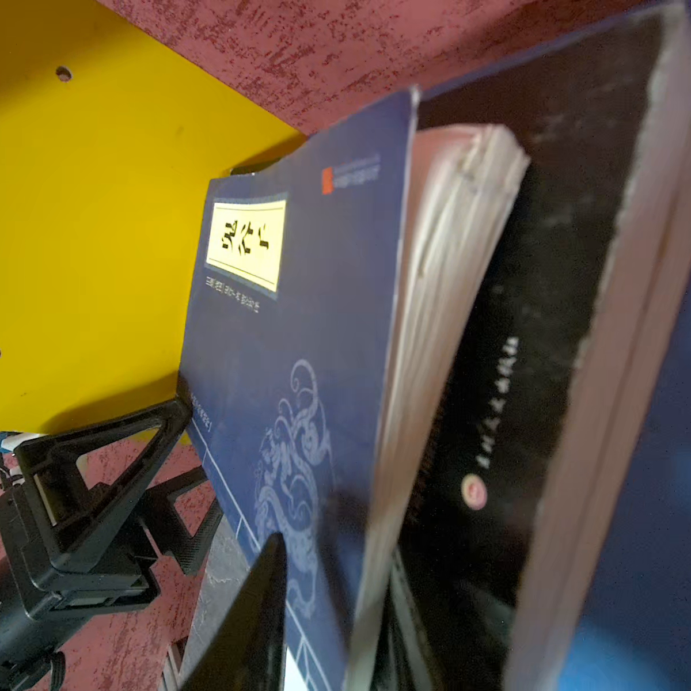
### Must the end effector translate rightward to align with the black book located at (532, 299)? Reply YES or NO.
YES

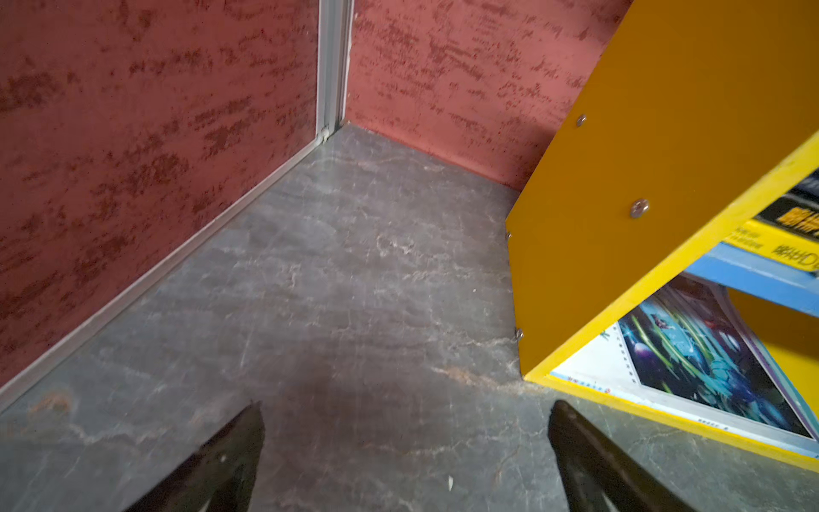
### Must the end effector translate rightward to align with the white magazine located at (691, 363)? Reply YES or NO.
YES

